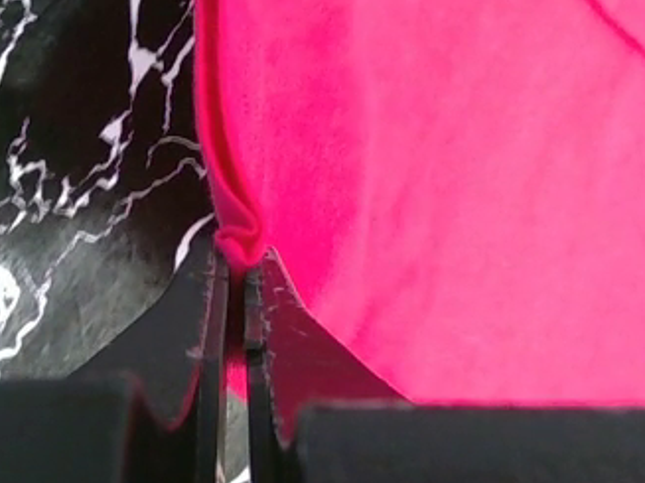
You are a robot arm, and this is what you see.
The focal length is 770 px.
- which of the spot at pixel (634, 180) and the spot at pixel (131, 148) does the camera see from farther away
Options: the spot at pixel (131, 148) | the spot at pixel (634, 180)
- the spot at pixel (634, 180)
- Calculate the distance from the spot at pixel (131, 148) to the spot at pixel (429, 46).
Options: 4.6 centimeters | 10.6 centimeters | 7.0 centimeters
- 10.6 centimeters
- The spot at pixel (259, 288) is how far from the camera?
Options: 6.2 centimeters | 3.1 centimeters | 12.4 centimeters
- 12.4 centimeters
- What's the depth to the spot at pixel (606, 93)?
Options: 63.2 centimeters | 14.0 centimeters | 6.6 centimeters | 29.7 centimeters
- 29.7 centimeters
